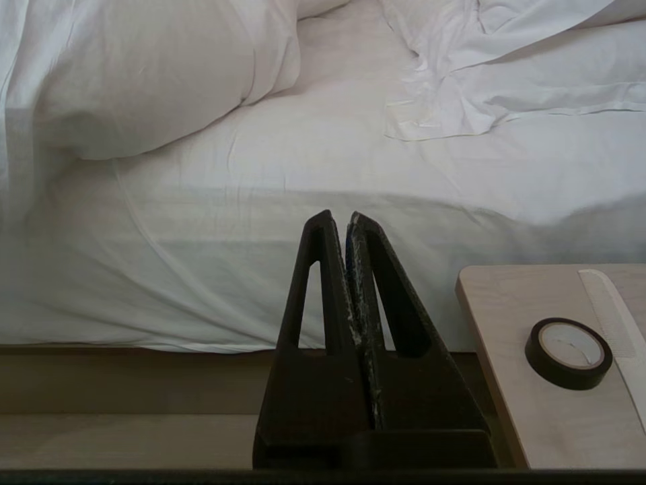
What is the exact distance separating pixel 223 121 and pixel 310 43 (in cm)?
37.2

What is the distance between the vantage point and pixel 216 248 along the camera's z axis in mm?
475

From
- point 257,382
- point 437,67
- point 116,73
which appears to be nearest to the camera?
point 116,73

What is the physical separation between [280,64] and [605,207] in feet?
1.315

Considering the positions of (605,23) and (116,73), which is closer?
(116,73)

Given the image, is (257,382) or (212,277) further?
(257,382)

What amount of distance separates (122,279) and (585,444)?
1.538 feet

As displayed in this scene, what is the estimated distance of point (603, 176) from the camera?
1.477ft

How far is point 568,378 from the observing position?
320 millimetres

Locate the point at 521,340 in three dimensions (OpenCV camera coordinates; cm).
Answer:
(16.2, 8.0, 35.9)

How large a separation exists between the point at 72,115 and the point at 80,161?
0.393ft

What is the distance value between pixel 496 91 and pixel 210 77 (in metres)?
0.319

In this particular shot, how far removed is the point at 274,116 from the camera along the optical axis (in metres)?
0.521

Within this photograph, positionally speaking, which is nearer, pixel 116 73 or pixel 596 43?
pixel 116 73

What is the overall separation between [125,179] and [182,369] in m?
0.384

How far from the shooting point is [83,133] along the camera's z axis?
0.384 meters

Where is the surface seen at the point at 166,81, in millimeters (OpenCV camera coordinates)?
(-154, -157, 420)

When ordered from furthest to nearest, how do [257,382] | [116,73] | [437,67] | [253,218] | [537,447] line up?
[257,382], [437,67], [253,218], [116,73], [537,447]

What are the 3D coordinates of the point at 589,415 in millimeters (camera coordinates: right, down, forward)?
(188, 122, 310)

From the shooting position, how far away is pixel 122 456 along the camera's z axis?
0.780 meters

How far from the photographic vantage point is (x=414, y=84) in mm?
588

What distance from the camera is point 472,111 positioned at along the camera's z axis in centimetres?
49.5

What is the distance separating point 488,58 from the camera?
0.498 meters
